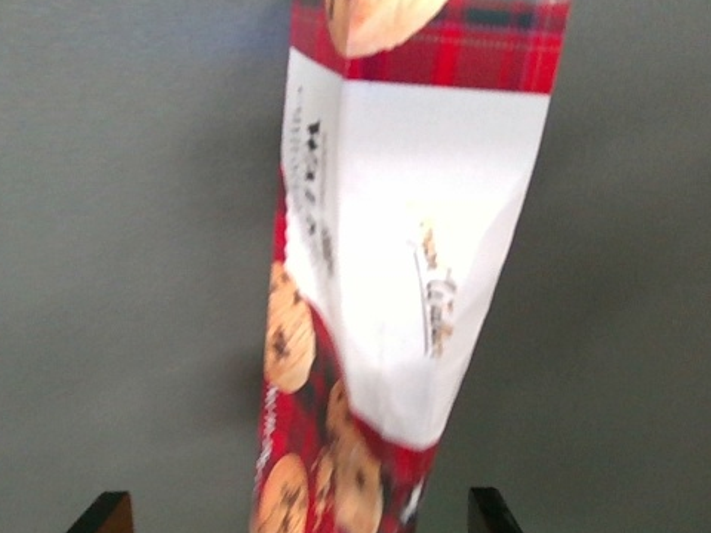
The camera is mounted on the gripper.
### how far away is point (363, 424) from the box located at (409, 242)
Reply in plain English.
4.5 cm or so.

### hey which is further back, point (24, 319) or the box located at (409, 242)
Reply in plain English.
Point (24, 319) is further.

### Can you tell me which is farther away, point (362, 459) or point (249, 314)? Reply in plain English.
Point (249, 314), by depth.

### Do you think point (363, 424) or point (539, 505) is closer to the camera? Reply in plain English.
The closer one is point (363, 424).

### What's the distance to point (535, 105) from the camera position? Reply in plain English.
Roughly 10.7 cm.

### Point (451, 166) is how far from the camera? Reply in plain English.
Depth: 10.9 cm.

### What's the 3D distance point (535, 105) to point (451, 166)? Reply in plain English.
Close to 1.8 cm.

